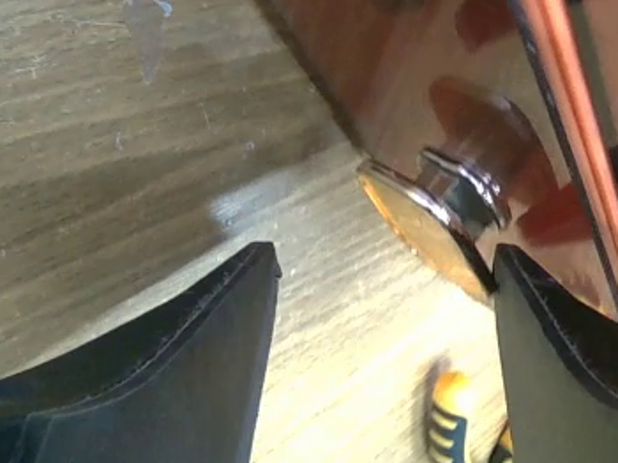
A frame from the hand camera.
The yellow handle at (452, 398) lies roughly 10.1 cm from the fingertips.
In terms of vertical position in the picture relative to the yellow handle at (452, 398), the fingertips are further up.
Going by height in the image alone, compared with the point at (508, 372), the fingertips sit higher.
